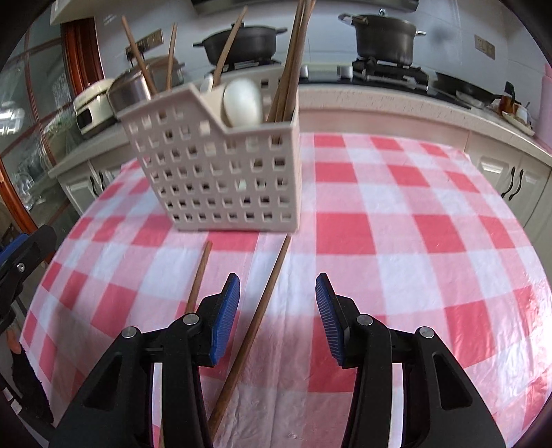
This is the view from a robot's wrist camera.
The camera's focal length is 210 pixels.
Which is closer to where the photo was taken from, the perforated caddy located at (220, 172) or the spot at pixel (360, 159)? perforated caddy located at (220, 172)
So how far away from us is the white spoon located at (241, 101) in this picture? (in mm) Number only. 165
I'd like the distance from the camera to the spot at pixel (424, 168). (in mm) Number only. 277
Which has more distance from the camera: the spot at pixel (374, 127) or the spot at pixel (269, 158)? spot at pixel (374, 127)
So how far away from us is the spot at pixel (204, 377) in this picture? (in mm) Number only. 119
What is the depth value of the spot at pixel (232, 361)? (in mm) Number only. 128
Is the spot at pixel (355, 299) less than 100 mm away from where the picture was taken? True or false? false
